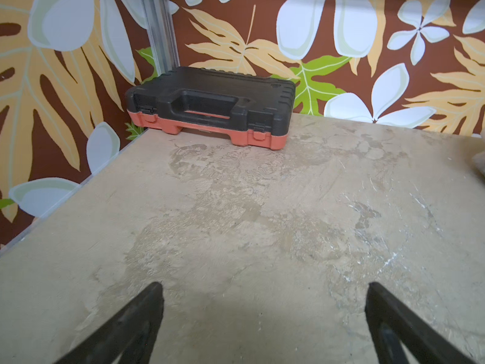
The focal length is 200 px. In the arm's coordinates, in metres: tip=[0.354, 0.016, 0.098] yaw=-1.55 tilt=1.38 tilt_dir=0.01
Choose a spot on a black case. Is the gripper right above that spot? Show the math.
Black case: pixel (224, 100)
Where the gripper would land: (257, 353)
Error right in the picture ~ -0.065 m
Error up in the picture ~ 0.293 m
Picture right, in the arm's axes = (cos(yaw), sin(yaw)) = (cos(-1.55), sin(-1.55)) = (0.021, -1.000)
Picture up, in the arm's axes = (-sin(yaw), cos(yaw)) = (1.000, 0.021)
Move = error right * picture right + error up * picture up = -0.065 * (0.021, -1.000) + 0.293 * (1.000, 0.021) = (0.292, 0.071) m
New position = tip + move = (0.354, 0.016) + (0.292, 0.071) = (0.646, 0.087) m
Distance to move = sqrt(0.292**2 + 0.071**2) = 0.301 m
Lined up (within 0.02 m)? 0.301 >= 0.02, so no
